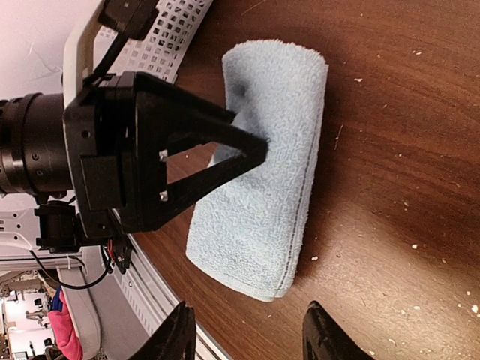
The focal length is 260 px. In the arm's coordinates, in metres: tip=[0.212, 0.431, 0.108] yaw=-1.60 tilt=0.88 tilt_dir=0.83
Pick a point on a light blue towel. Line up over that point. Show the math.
Light blue towel: at (247, 228)
Going straight down, the gripper lands at: (340, 266)
Gap right in the image ≈ -0.048 m
Gap up in the image ≈ 0.030 m
Image right, in the arm's axes = (cos(yaw), sin(yaw)) = (cos(-1.60), sin(-1.60)) = (-0.029, -1.000)
Image up, in the arm's axes = (-sin(yaw), cos(yaw)) = (1.000, -0.029)
Move = gap right · image right + gap up · image up = -0.048 · (-0.029, -1.000) + 0.030 · (1.000, -0.029) = (0.031, 0.047) m
Target = tip + move = (0.212, 0.431) + (0.031, 0.047) = (0.243, 0.478) m
Distance to move = √(0.031² + 0.047²) = 0.056 m
Lined up to begin with (within 0.02 m)? 0.056 ≥ 0.02, so no
